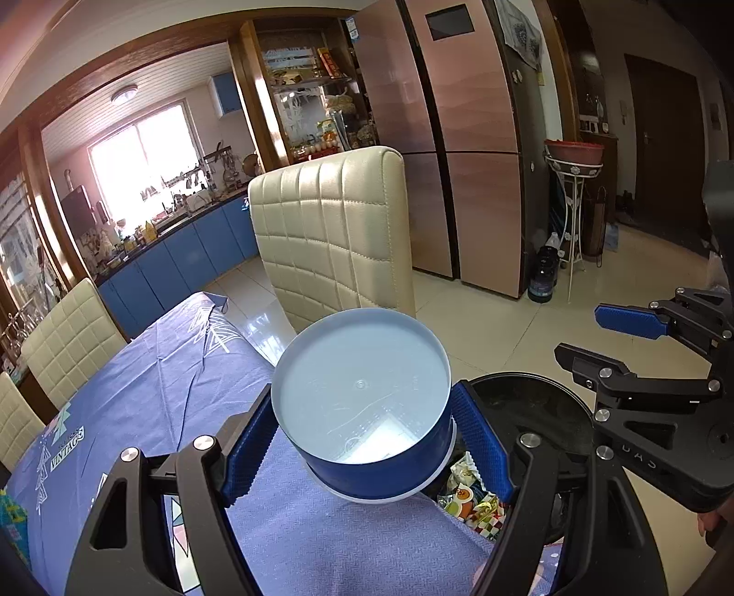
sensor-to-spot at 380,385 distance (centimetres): 10
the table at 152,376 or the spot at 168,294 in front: table at 152,376
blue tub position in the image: 367,404
